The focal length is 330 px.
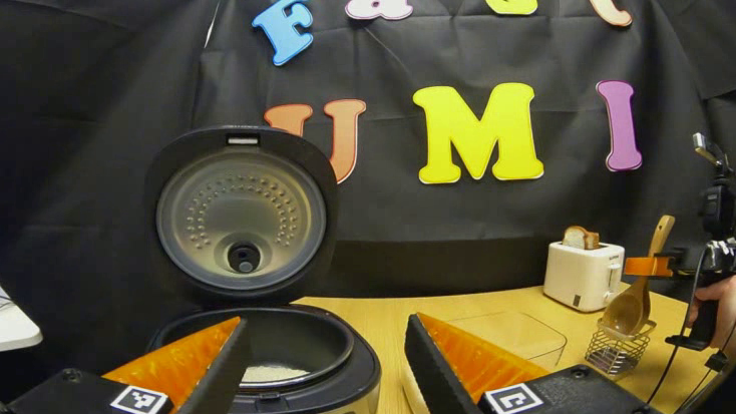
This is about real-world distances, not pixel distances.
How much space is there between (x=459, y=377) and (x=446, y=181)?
737 mm

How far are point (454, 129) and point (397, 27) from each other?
41.2 cm

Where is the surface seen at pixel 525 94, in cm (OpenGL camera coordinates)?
(43.0, 32.7, -72.9)

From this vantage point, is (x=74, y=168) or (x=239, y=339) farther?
(x=74, y=168)

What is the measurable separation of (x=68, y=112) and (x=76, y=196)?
275mm

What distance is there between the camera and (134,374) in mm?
72

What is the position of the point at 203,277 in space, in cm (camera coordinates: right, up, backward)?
(-19.0, -9.7, -33.0)

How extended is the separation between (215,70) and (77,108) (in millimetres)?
533

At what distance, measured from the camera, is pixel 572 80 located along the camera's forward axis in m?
0.69

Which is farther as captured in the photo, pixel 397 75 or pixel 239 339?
pixel 397 75

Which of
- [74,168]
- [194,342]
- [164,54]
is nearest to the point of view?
[194,342]

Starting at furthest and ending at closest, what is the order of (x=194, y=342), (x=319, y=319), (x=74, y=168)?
(x=74, y=168), (x=319, y=319), (x=194, y=342)

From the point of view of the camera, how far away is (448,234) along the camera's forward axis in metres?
0.80

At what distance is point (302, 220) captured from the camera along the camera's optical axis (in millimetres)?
357

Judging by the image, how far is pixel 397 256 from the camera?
831 mm

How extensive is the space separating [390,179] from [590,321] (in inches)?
25.19

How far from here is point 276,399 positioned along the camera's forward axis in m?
0.18

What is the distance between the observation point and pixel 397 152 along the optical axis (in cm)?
82.6

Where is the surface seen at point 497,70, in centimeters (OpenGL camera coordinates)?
(36.6, 41.1, -74.8)

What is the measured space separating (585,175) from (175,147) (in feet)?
2.89

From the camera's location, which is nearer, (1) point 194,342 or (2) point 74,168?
(1) point 194,342

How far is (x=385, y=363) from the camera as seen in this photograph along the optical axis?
486 millimetres

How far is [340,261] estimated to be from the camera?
854mm
